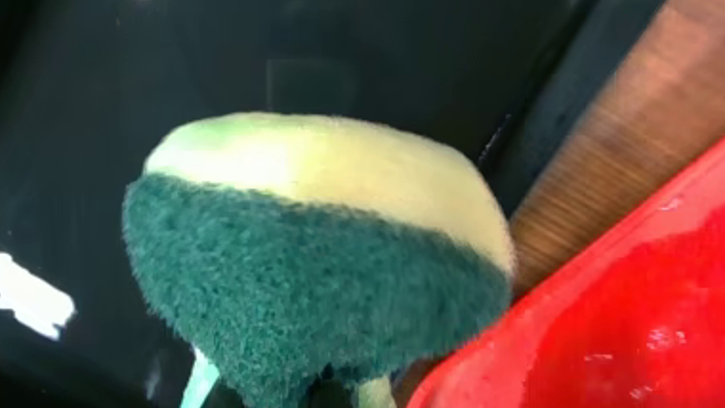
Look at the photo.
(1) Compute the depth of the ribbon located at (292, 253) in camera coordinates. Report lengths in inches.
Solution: no ribbon in this image
(2) how far apart the spot at pixel (92, 292) and the spot at pixel (359, 387)
Report lengths in inches.
Solution: 7.2 inches
(3) Point to a sponge, then give the depth in inches.
Solution: (319, 260), 3.2 inches
(4) Report the depth value at the spot at pixel (573, 294). Report lengths in inches.
Solution: 9.7 inches
